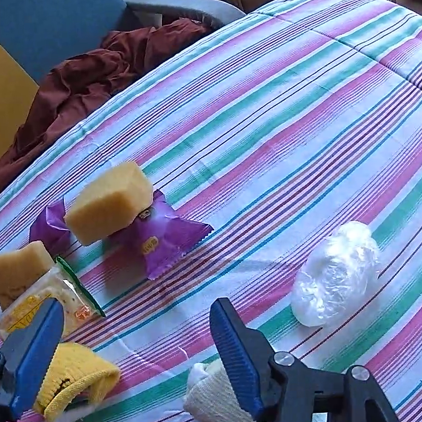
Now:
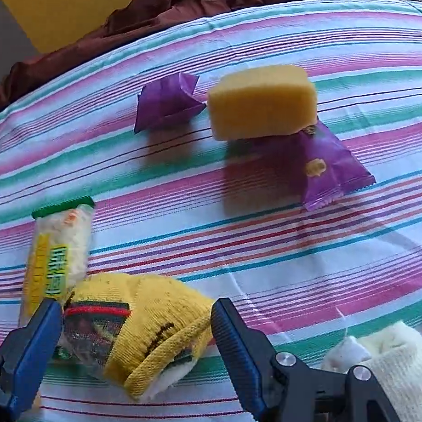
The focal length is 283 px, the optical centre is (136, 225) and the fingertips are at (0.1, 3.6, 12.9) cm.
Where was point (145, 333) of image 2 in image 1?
[54, 384]
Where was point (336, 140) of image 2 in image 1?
[170, 211]
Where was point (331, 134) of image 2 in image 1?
[166, 208]
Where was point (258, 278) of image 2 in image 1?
[139, 337]
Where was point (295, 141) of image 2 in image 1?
[134, 228]
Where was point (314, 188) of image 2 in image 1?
[153, 261]
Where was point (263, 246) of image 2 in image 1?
[138, 313]
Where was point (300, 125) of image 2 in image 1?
[132, 217]
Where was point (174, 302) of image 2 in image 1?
[72, 364]
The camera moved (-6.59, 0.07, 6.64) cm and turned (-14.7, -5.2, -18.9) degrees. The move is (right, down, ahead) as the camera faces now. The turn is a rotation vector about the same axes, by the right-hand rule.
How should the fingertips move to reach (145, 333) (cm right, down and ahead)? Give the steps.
In image 1: (54, 384)
Lens distortion: too large to triangulate
Depth by eye: about 12.1 cm
Right of the camera: about 0.4 cm
Down from the camera: about 4.9 cm
Offset = (right, down, depth) - fingertips = (0.4, 4.9, 12.1) - (0.1, 3.6, 12.9) = (0.3, 1.3, -0.8) cm
Would closing now pinch that exact spot? yes
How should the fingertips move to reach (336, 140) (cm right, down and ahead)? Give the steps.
In image 1: (170, 211)
Lens distortion: too large to triangulate
Depth by eye: about 12.9 cm
Right of the camera: about 11.7 cm
Down from the camera: about -5.0 cm
Offset = (right, down, depth) - fingertips = (11.7, -5.0, 12.9) - (0.1, 3.6, 12.9) = (11.6, -8.6, 0.0) cm
Would closing now pinch that exact spot? no
